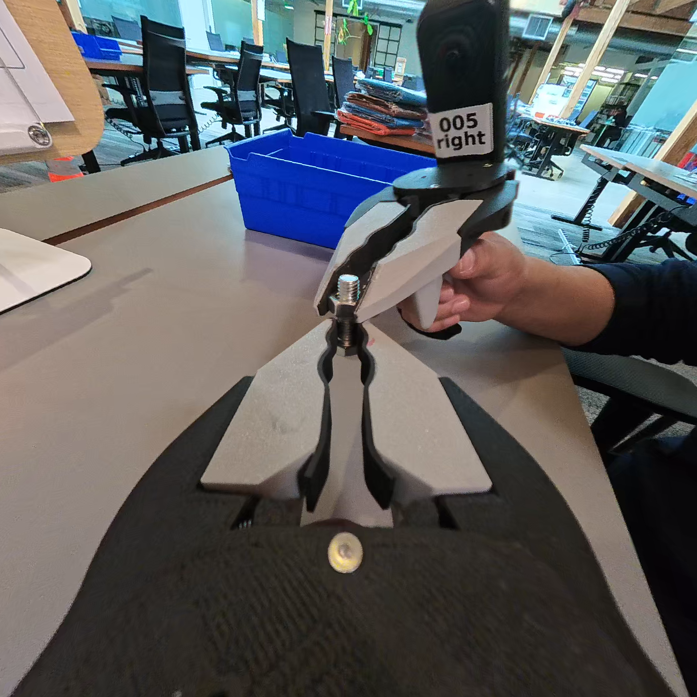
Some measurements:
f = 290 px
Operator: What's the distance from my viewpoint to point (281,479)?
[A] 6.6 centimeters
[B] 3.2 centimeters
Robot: A
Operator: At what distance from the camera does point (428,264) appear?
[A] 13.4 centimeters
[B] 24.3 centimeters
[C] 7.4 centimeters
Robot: A
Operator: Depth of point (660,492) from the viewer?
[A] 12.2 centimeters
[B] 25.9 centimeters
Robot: B
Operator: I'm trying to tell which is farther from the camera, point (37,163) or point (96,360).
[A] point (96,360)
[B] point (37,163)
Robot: B
